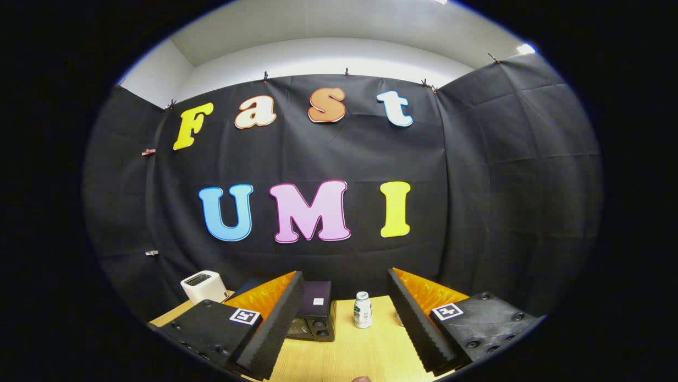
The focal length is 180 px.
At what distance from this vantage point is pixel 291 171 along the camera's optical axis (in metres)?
0.855

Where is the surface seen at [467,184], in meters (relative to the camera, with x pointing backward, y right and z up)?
(-0.816, 0.706, 0.046)

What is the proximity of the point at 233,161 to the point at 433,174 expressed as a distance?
1.097 m

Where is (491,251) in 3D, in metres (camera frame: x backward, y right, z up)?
(-0.615, 0.769, -0.349)

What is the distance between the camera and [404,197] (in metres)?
0.888

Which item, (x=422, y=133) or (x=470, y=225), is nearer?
(x=470, y=225)

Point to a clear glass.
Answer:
[393, 318]

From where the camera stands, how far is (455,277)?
0.781m

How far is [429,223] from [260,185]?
3.009 feet

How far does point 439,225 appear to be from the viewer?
0.893m

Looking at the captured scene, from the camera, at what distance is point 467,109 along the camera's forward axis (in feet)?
2.490

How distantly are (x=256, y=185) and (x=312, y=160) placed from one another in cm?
31.5

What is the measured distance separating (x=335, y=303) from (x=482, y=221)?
848 millimetres

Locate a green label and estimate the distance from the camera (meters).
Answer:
(363,310), 0.459 meters

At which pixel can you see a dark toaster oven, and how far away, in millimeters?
(314,315), 369 millimeters

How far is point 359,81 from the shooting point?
920 mm

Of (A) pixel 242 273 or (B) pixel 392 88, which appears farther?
(B) pixel 392 88

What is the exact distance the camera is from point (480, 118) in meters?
0.686

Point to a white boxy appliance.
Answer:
(204,286)

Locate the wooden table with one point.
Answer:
(346, 359)

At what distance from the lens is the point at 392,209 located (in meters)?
0.878
